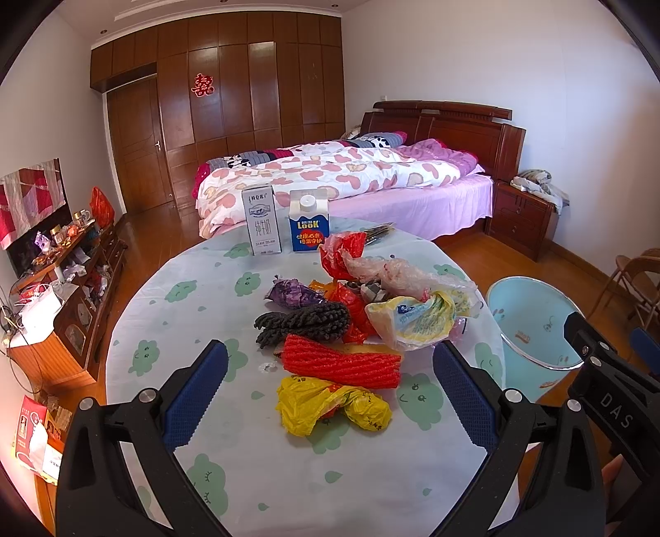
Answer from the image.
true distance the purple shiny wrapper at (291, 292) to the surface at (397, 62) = 333.3 cm
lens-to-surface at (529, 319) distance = 40.2 cm
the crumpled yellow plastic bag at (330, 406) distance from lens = 19.2 cm
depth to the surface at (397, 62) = 224.3 cm
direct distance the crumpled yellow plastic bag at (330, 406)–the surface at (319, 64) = 412.9 cm
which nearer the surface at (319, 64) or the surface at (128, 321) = the surface at (128, 321)
